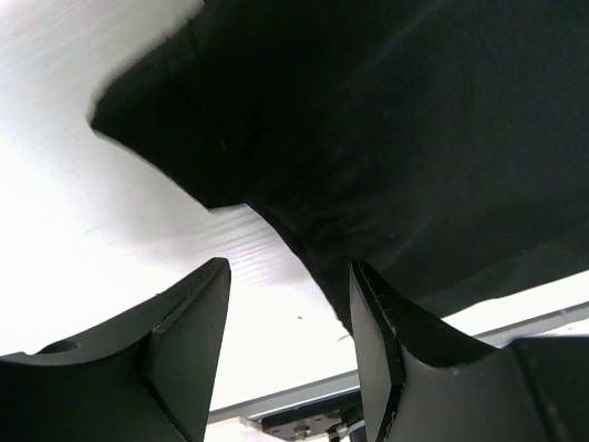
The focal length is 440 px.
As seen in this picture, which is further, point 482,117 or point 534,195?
point 534,195

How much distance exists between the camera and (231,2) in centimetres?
9.4

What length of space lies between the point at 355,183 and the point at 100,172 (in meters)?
0.08

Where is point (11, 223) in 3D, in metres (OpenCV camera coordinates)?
(-0.093, 0.001, 0.143)

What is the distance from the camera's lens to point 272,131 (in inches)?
4.87

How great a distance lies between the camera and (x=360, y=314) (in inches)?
4.60

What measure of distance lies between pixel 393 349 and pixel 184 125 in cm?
7.7

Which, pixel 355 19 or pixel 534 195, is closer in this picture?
pixel 355 19

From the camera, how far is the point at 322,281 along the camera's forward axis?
7.20 inches

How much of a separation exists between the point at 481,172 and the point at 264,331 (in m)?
0.14

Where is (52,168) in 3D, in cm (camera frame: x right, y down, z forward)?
(-7.1, -1.5, 12.8)

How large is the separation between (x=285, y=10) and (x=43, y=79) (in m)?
0.06

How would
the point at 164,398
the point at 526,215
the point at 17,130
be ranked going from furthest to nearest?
the point at 526,215 > the point at 17,130 > the point at 164,398

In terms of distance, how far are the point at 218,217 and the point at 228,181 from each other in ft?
0.09

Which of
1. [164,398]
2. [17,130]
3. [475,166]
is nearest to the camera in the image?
[164,398]

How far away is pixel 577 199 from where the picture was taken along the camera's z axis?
0.17 metres

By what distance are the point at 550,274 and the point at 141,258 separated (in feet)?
0.65

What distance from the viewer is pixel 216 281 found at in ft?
0.44

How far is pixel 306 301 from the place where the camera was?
8.63 inches

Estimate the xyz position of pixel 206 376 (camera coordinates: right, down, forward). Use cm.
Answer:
(-2.5, 4.3, 12.2)

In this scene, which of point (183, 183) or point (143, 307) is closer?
point (143, 307)

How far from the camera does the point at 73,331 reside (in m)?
0.21

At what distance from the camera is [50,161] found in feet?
0.41
